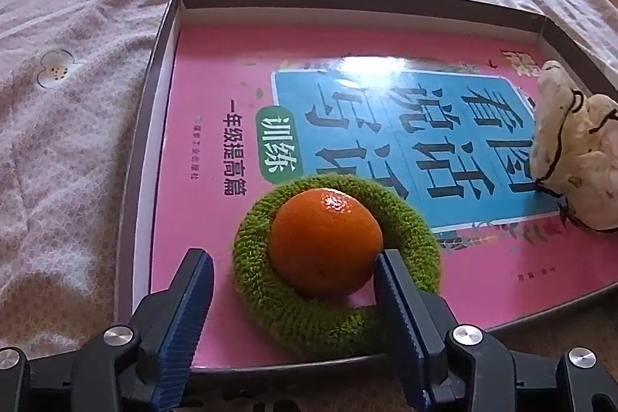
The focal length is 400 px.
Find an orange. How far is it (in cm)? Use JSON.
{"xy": [323, 241], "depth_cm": 12.2}
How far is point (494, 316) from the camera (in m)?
0.141
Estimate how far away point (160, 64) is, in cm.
19.5
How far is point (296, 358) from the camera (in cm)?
12.4
